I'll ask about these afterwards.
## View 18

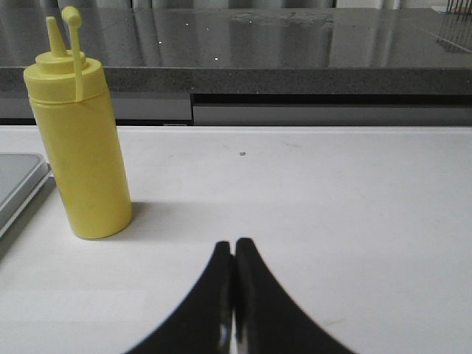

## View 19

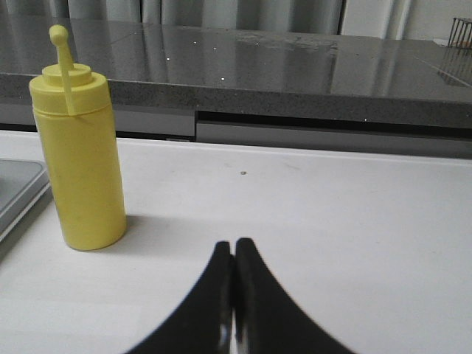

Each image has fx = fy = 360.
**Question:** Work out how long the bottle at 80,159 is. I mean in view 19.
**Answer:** 8.1 inches, roughly.

